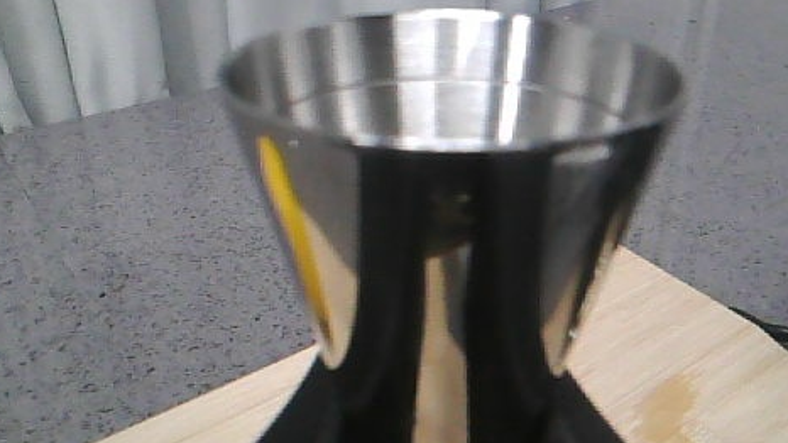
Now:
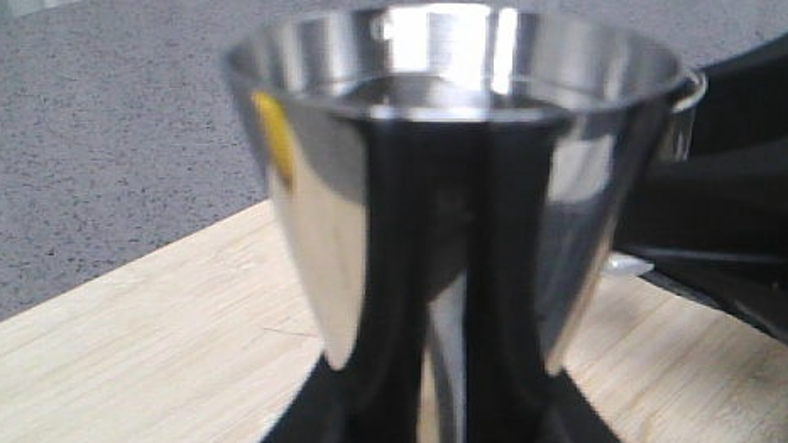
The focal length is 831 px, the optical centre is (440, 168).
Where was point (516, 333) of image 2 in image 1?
on the gripper
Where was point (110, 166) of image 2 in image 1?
hidden
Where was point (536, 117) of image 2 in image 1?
moved
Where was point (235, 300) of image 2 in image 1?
hidden
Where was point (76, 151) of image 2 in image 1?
hidden
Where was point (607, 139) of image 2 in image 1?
moved
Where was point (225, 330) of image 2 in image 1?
hidden
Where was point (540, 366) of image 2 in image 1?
on the gripper
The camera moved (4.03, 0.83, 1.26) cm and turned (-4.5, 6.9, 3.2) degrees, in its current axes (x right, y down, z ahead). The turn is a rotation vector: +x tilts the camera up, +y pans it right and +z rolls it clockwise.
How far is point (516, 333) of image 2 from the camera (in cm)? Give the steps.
Match in image 1: it moves with the camera, so can't triangulate
Depth ≈ 7.9 cm
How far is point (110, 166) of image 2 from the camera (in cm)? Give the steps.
Match in image 1: hidden, so can't triangulate
Depth ≈ 41.5 cm
